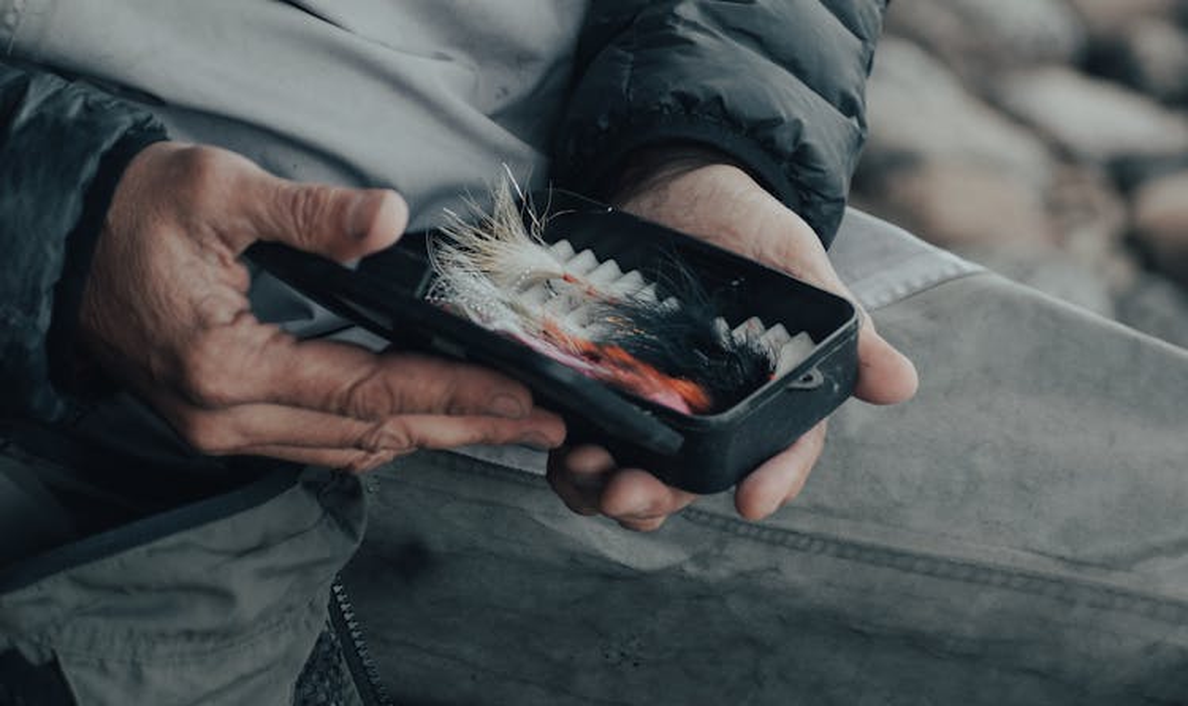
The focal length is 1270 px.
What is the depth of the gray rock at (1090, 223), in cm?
285.7
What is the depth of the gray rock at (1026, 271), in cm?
263.1
